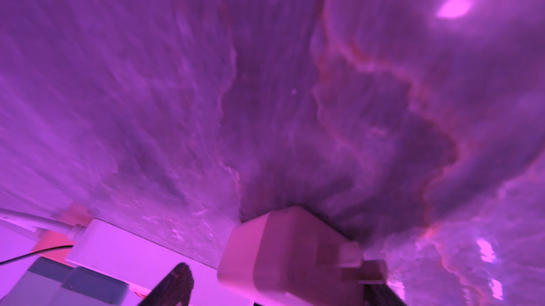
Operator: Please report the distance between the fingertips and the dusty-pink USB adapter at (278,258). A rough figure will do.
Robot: roughly 3 centimetres
